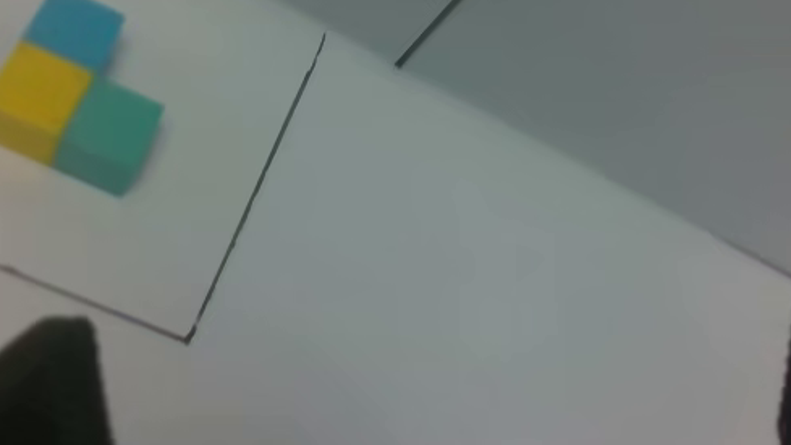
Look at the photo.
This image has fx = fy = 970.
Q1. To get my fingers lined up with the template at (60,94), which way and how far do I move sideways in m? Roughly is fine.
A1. Just about 0.17 metres to the left.

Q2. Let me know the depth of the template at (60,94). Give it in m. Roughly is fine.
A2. 0.49 metres or so.

